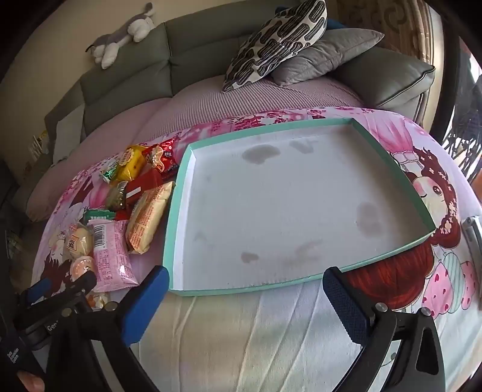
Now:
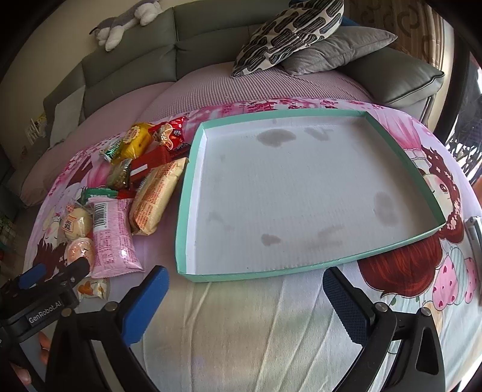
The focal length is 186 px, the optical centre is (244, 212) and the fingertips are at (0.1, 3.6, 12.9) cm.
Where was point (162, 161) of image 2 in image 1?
[153, 184]
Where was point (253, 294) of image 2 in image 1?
[232, 308]
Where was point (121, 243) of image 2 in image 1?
[118, 262]
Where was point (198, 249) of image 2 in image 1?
[185, 266]
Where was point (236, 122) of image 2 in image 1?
[222, 141]
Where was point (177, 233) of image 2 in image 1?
[164, 253]
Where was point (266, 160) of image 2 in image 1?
[249, 178]
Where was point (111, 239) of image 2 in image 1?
[109, 258]
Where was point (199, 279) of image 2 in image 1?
[186, 294]
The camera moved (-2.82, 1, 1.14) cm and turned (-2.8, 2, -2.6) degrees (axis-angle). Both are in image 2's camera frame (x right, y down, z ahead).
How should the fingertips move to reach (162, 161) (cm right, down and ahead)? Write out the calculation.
In image 1: (153, 184)
Lens distortion: too large to triangulate
Estimated depth ≈ 23.6 cm
Right of the camera ≈ -11.5 cm
Down from the camera ≈ -7.3 cm
From the fingertips = (right, down, depth) - fingertips = (-11.5, -7.3, 23.6) - (0.1, 3.6, 12.9) = (-11.6, -10.9, 10.7) cm
Between the fingers? no
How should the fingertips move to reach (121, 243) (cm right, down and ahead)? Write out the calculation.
In image 1: (118, 262)
Lens distortion: too large to triangulate
Estimated depth ≈ 16.4 cm
Right of the camera ≈ -13.0 cm
Down from the camera ≈ 3.3 cm
From the fingertips = (right, down, depth) - fingertips = (-13.0, 3.3, 16.4) - (0.1, 3.6, 12.9) = (-13.1, -0.3, 3.5) cm
Between the fingers? no
